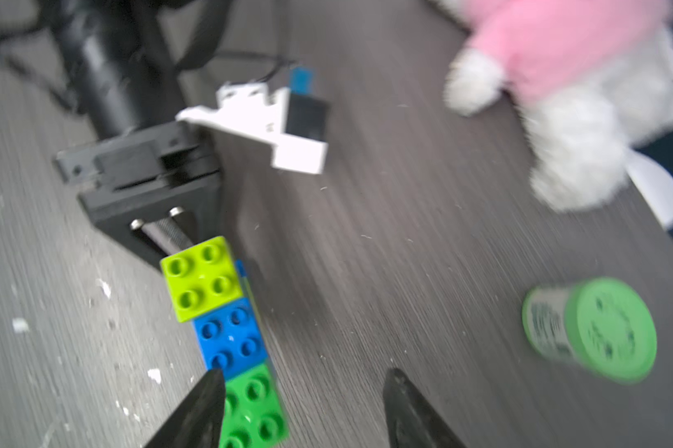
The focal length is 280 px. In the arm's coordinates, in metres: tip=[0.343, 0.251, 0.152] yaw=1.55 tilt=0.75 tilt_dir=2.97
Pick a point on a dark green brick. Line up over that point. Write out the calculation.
Dark green brick: at (256, 405)
Going straight down, the gripper lands at: (290, 337)
Error right in the image ≈ -0.022 m
Error up in the image ≈ -0.018 m
Image right, in the arm's axes = (cos(yaw), sin(yaw)) = (cos(1.55), sin(1.55)) = (0.021, 1.000)
Image up, in the arm's axes = (-sin(yaw), cos(yaw)) = (-1.000, 0.021)
Move = error right · image right + error up · image up = -0.022 · (0.021, 1.000) + (-0.018) · (-1.000, 0.021) = (0.018, -0.022) m
Target = tip + move = (0.343, 0.251) + (0.018, -0.022) = (0.361, 0.229) m
Length of the move = √(0.018² + (-0.022)²) = 0.028 m
Lined up before moving (within 0.02 m)? 0.028 ≥ 0.02, so no
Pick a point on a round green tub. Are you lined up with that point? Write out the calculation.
Round green tub: at (598, 329)
Going straight down, the gripper lands at: (290, 337)
Error right in the image ≈ 0.228 m
Error up in the image ≈ 0.010 m
Image right, in the arm's axes = (cos(yaw), sin(yaw)) = (cos(1.55), sin(1.55)) = (0.021, 1.000)
Image up, in the arm's axes = (-sin(yaw), cos(yaw)) = (-1.000, 0.021)
Move = error right · image right + error up · image up = 0.228 · (0.021, 1.000) + 0.010 · (-1.000, 0.021) = (-0.005, 0.228) m
Target = tip + move = (0.343, 0.251) + (-0.005, 0.228) = (0.338, 0.479) m
Length of the move = √((-0.005)² + 0.228²) = 0.228 m
Lined up (within 0.02 m)? 0.228 ≥ 0.02, so no
